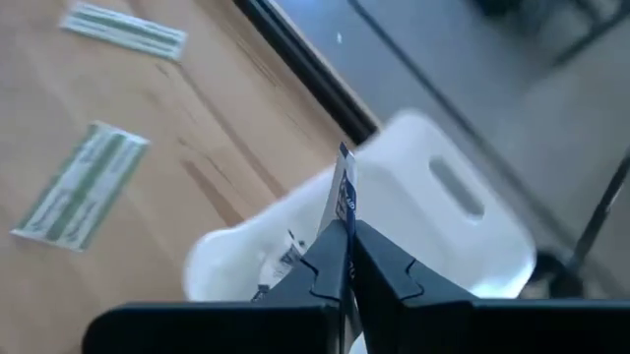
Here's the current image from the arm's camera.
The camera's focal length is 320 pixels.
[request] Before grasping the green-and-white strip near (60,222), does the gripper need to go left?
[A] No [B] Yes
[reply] [B]
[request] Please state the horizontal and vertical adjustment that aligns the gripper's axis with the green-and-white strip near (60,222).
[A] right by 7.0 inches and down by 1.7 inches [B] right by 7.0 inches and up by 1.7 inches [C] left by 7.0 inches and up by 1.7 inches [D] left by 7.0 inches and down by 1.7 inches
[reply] [D]
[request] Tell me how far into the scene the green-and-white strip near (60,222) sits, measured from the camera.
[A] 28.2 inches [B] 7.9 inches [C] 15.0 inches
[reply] [B]
